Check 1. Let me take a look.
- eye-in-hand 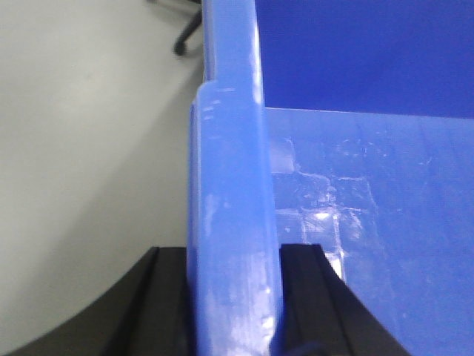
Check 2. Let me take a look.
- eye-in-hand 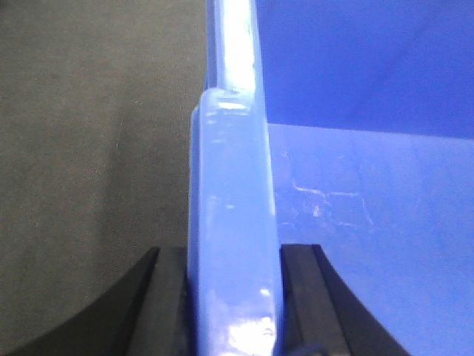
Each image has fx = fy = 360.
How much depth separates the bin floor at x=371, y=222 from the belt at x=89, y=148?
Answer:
The gap is 20.4 cm.
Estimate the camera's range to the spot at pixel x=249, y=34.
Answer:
Depth: 13.5 cm.
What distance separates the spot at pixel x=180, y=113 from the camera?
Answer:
The spot at pixel x=180, y=113 sits about 56.9 cm away.
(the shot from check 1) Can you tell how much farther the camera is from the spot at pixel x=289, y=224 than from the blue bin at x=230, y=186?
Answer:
by 16.9 cm
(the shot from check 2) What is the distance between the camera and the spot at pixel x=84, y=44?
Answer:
61.9 cm or so.
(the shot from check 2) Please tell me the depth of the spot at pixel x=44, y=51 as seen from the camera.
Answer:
I'd say 59.8 cm.
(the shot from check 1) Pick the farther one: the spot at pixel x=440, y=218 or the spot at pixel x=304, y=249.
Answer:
I'd go with the spot at pixel x=440, y=218.
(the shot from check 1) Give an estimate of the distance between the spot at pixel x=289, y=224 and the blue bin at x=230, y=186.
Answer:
I get 18.0 cm.
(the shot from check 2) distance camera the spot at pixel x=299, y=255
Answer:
Roughly 9.9 cm from the viewpoint.
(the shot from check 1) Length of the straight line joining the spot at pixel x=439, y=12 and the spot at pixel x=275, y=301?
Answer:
Looks like 24.1 cm.
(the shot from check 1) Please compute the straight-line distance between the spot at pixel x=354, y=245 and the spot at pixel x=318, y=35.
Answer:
16.0 cm or so.
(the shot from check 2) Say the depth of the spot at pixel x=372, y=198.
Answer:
Looks like 31.2 cm.
